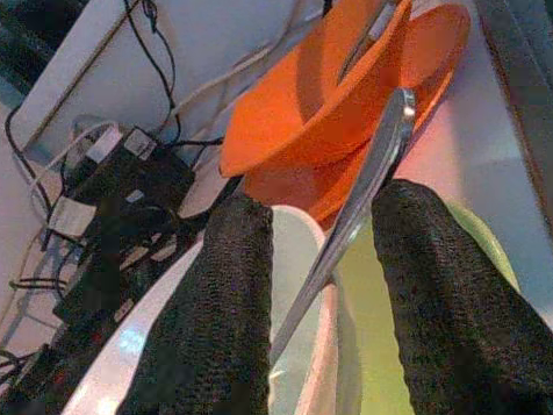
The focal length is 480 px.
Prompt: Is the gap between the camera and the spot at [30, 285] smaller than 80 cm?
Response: yes

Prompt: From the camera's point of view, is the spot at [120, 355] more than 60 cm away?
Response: no

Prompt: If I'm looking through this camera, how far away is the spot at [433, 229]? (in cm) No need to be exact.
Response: Roughly 8 cm from the viewpoint.

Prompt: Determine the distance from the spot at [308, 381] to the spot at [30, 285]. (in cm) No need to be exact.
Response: My estimate is 56 cm.

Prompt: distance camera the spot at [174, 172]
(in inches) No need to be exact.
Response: 23 in, roughly.

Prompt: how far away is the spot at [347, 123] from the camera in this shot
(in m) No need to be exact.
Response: Looks like 0.27 m.

